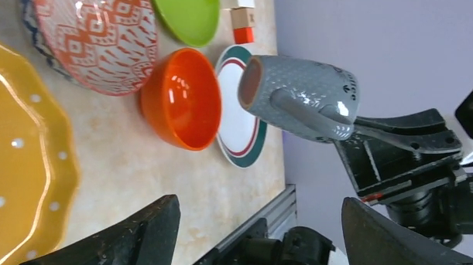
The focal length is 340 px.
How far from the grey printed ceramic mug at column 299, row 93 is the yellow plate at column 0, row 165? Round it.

Approx. 9 in

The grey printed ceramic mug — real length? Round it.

Approx. 4 in

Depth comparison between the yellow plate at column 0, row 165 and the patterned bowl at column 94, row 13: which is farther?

The patterned bowl

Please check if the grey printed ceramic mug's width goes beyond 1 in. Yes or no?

Yes

